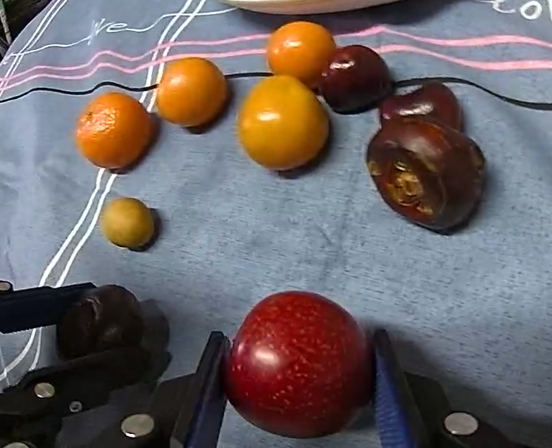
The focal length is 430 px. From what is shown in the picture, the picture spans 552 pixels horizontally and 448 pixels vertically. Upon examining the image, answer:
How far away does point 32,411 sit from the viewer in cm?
11.3

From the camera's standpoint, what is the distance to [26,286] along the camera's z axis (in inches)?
9.62

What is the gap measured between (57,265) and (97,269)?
0.04 m

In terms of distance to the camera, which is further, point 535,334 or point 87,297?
point 87,297

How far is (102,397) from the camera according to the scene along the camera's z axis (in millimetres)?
144

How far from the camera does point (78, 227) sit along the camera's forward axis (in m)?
0.25

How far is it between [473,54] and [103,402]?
0.22 meters

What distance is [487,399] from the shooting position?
0.12 m

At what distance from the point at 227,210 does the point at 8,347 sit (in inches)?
6.73

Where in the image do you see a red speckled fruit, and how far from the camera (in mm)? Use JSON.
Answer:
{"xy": [298, 364], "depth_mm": 97}

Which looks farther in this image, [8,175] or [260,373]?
[8,175]

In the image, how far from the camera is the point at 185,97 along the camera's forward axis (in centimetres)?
21.5

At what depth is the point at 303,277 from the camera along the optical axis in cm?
16.5

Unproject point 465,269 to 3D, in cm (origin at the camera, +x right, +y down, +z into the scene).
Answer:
(6.5, 1.6, 13.8)

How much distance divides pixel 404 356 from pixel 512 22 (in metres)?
0.17

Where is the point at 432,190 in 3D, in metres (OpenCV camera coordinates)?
(0.050, -0.011, 0.132)

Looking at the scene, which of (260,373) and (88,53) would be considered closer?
(260,373)

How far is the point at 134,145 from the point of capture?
0.783 feet
